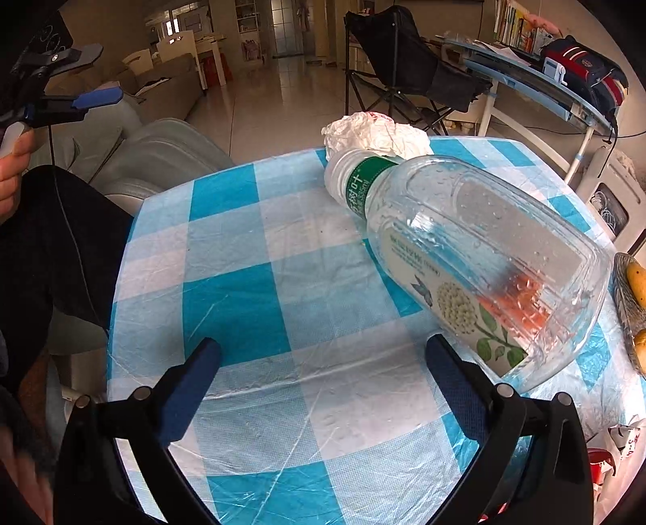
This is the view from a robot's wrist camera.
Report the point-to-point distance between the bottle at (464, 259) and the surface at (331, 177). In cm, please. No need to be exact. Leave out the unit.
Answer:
10
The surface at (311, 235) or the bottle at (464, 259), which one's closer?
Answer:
bottle at (464, 259)
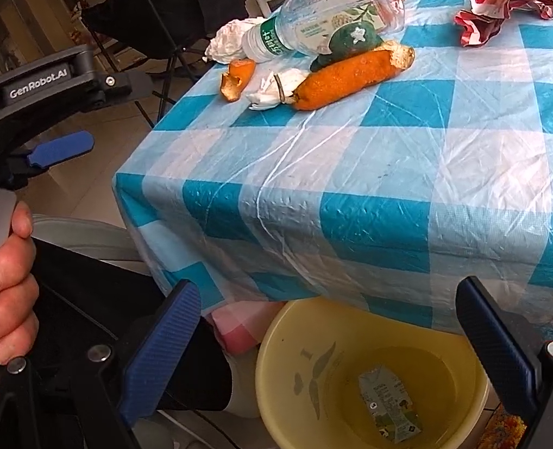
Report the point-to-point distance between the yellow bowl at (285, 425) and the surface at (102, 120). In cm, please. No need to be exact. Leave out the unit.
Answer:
237
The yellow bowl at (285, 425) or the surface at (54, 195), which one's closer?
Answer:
yellow bowl at (285, 425)
